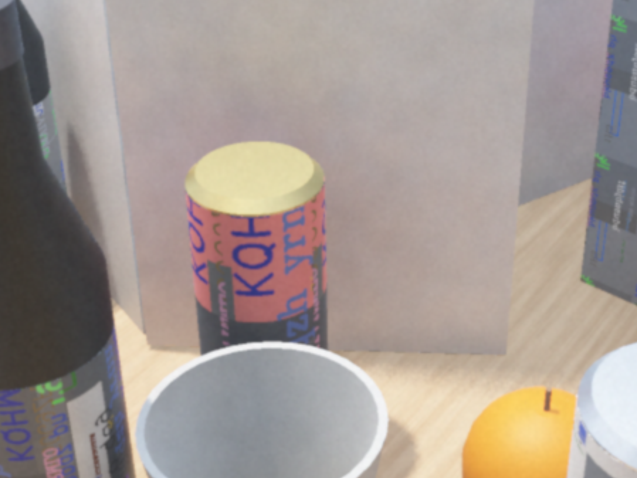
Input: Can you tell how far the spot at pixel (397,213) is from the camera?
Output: 0.519 meters
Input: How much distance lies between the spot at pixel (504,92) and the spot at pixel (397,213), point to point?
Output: 0.075 meters
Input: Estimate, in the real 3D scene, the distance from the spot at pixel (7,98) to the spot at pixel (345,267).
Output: 0.228 meters
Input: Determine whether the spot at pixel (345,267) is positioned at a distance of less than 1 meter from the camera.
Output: yes
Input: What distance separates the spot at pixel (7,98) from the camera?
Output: 0.340 meters
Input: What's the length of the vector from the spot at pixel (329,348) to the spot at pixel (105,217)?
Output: 0.126 meters
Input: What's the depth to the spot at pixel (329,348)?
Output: 0.563 meters
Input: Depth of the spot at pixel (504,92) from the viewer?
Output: 0.482 meters
